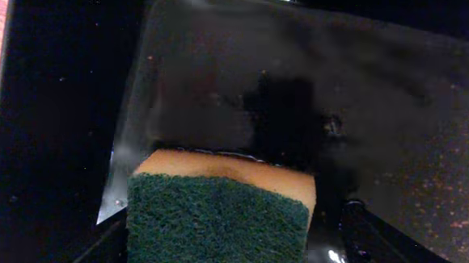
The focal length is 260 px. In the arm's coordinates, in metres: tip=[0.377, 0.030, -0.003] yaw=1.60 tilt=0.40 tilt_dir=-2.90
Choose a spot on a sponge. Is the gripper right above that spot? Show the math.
Sponge: pixel (220, 222)
Going straight down, the gripper lands at: (242, 217)
Error right in the picture ≈ -0.005 m
Error up in the picture ≈ 0.007 m
Picture right, in the arm's axes = (cos(yaw), sin(yaw)) = (cos(1.60), sin(1.60)) = (-0.029, 1.000)
Picture up, in the arm's axes = (-sin(yaw), cos(yaw)) = (-1.000, -0.029)
Move = error right · picture right + error up · picture up = -0.005 · (-0.029, 1.000) + 0.007 · (-1.000, -0.029) = (-0.007, -0.005) m
Goal = tip + move = (0.377, 0.030) + (-0.007, -0.005) = (0.370, 0.025) m
Distance to move = √((-0.007)² + (-0.005)²) = 0.009 m
Lined up (within 0.02 m)? 0.009 < 0.02, so yes
